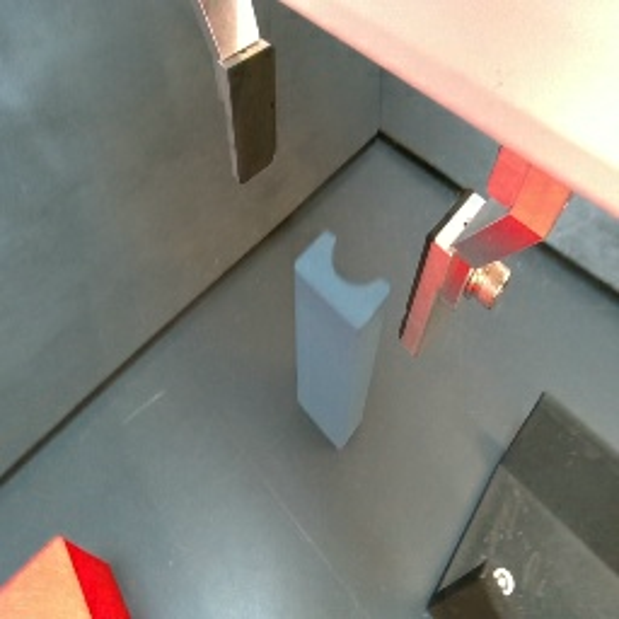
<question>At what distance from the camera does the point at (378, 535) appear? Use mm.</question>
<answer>Around 212 mm.</answer>
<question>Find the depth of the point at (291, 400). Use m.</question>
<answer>Around 0.250 m.</answer>
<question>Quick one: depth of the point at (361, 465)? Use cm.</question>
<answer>Around 23.0 cm.</answer>
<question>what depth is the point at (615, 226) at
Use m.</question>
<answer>Around 0.275 m.</answer>
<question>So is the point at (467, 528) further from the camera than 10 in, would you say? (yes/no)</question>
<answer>No.</answer>
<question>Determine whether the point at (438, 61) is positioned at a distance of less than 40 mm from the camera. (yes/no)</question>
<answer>No.</answer>
